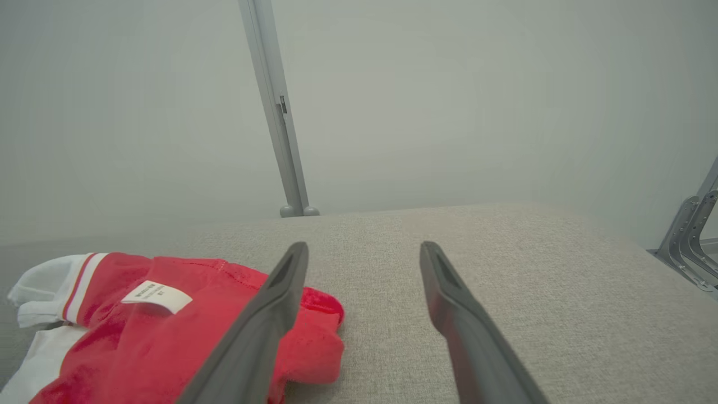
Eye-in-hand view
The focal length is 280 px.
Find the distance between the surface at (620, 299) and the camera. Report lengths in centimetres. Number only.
23.3
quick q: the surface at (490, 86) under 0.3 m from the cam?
no
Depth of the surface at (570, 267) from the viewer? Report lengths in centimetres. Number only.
27.3
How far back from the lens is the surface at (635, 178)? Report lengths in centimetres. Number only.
64.8
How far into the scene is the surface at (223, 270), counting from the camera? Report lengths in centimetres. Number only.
21.7
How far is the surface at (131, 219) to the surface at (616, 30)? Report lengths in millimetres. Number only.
1219
